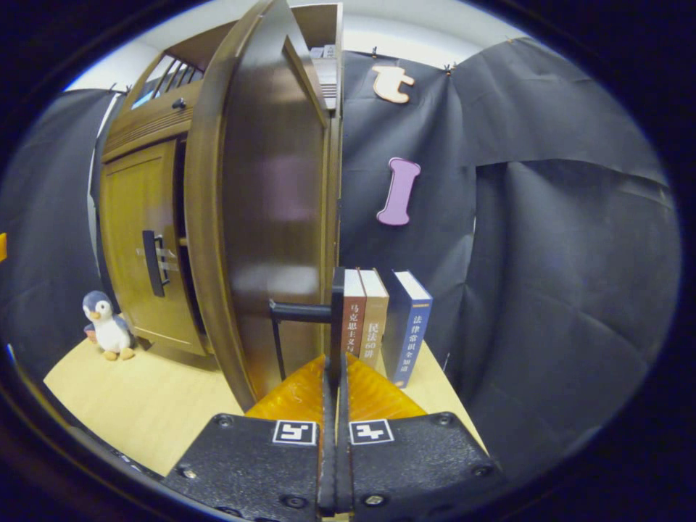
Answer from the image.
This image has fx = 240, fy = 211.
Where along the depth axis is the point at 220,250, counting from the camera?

Around 8.6 cm.

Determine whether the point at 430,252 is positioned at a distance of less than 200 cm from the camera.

Yes.

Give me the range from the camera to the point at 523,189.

Around 54.1 cm.

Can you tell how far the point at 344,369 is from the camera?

Around 11.6 cm.

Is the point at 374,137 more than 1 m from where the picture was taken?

No.

